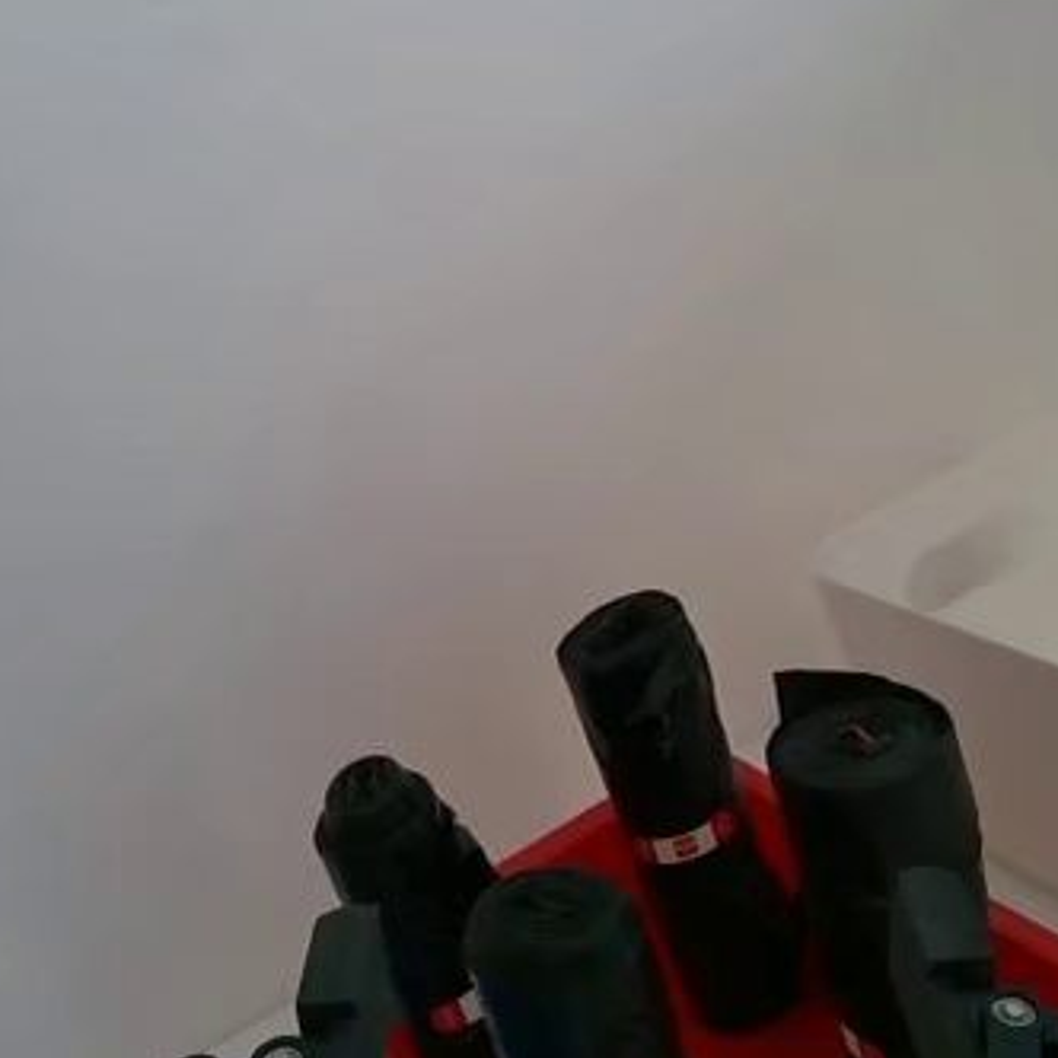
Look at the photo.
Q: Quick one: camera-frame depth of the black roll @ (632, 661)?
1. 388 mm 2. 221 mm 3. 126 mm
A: 1. 388 mm
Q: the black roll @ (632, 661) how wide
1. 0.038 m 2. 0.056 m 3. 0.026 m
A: 1. 0.038 m
